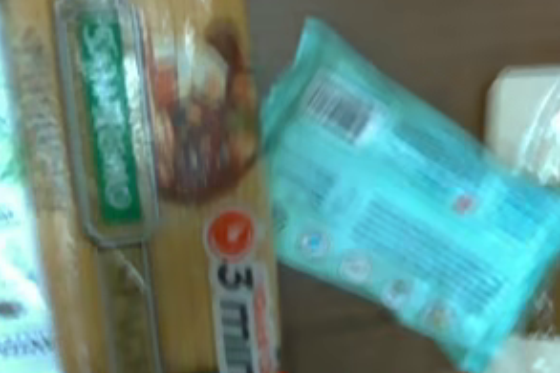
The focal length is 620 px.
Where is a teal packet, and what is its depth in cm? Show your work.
Pixel: (409, 222)
Edges: (336, 286), (449, 120)
Apparent size = √((449 - 336)² + (286 - 120)²) = 201 px
True size ≈ 7.6 cm
Depth = focal length × true size / apparent size = 620 × 7.6 / 201 = 23.4 cm
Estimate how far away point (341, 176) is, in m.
0.231
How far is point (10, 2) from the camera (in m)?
0.190
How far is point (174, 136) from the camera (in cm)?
20.0
